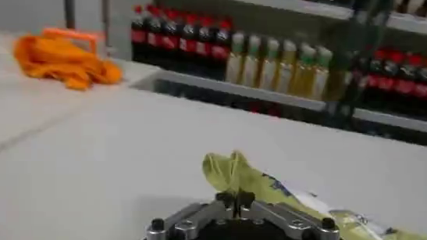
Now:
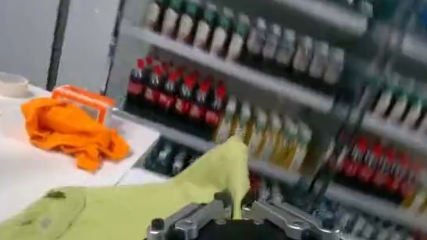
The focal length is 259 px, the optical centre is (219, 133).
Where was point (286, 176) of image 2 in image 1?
[309, 103]
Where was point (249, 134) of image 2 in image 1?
[262, 65]
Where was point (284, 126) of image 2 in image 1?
[300, 50]
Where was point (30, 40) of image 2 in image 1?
[46, 22]
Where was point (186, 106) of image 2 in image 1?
[191, 46]
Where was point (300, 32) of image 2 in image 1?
out of view
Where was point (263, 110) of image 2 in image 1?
[275, 39]
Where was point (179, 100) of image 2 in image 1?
[183, 41]
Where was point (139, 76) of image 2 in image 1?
[140, 23]
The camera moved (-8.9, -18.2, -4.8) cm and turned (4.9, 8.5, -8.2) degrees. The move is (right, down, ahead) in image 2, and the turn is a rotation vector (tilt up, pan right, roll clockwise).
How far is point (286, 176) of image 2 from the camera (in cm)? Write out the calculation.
Match in image 1: (309, 103)
Lens distortion: small
Corrected for the turn = (309, 103) rotated by (-4.9, -8.5, 8.2) degrees = (269, 136)
Shift in y = 136 - 176 = -40 px
Pixels from centre = 136 - 133 = 3 px
Depth = (focal length * move down - pixels from centre * move ahead) / shift = (259 * (-18.2) - 3 * (-4.8)) / (-40) = (-4713.8 - (-14.4)) / (-40) = -4699.4 / (-40) = 117.5 cm
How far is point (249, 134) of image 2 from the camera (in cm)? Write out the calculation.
Match in image 1: (262, 65)
Lens distortion: small
Corrected for the turn = (262, 65) rotated by (-4.9, -8.5, 8.2) degrees = (230, 93)
Shift in y = 93 - 134 = -41 px
Pixels from centre = 93 - 133 = -40 px
Depth = (focal length * move down - pixels from centre * move ahead) / shift = (259 * (-18.2) - (-40) * (-4.8)) / (-41) = (-4713.8 - 192) / (-41) = -4905.8 / (-41) = 119.7 cm
